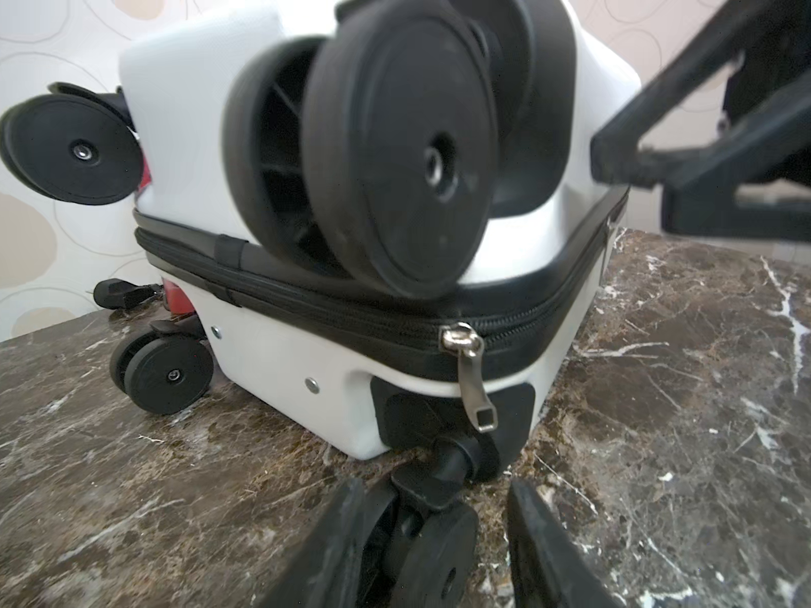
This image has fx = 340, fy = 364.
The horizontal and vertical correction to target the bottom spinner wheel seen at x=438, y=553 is 0.0 in right and 2.1 in down.
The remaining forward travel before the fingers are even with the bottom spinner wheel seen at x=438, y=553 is 0.6 in.
